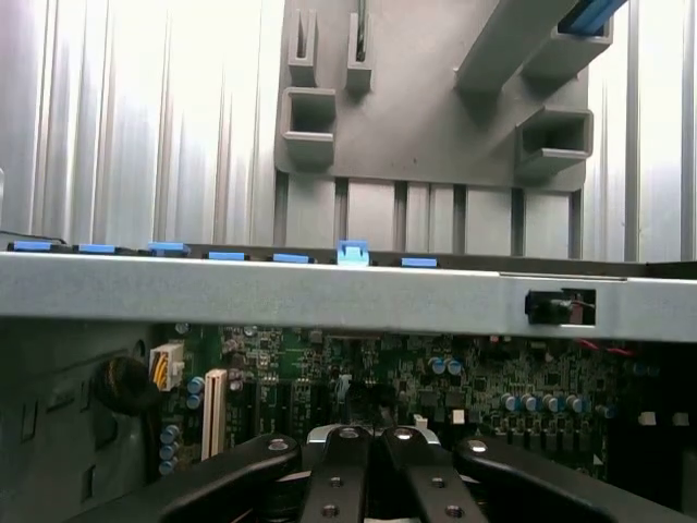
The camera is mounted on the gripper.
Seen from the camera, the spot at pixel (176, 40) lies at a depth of 28.4 centimeters.
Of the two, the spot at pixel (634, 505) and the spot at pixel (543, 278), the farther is the spot at pixel (543, 278).
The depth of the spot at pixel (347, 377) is 24.3 centimeters.
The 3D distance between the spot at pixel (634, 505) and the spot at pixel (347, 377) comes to 17.4 centimeters.
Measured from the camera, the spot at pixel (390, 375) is 26.3 centimeters away.
